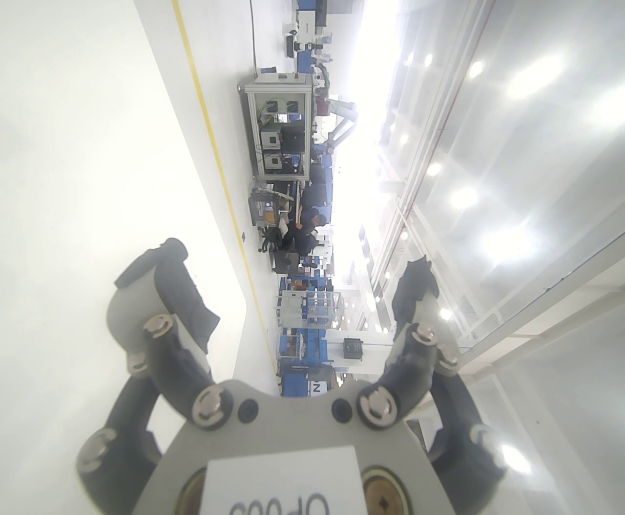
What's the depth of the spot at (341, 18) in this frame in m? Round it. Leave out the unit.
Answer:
4.2
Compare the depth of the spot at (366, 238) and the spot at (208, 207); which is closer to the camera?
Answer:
spot at (208, 207)
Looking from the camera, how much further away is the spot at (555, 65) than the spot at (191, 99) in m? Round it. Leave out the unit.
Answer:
1.0
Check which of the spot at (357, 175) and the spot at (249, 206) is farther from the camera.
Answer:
spot at (357, 175)
